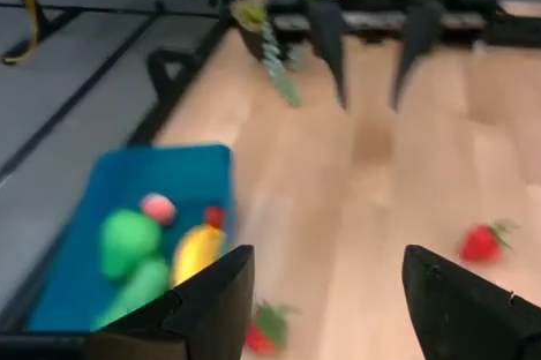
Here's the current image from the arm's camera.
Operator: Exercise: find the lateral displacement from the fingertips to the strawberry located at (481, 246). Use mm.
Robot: right 152
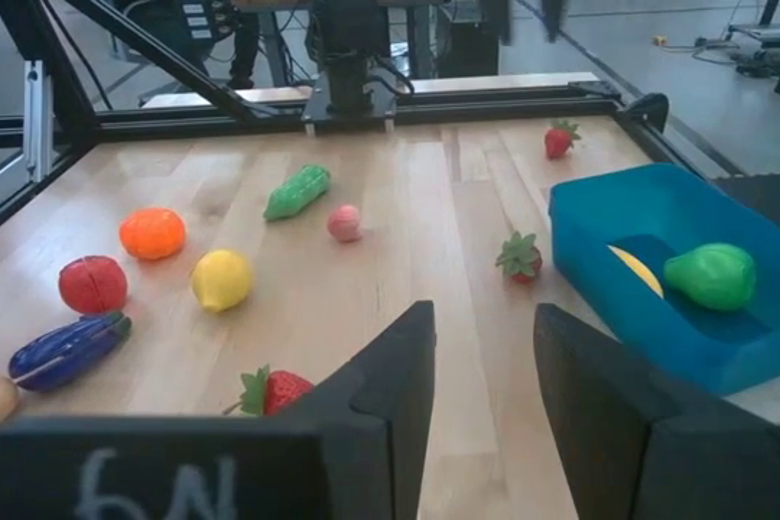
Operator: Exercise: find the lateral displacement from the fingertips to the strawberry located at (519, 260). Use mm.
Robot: right 54
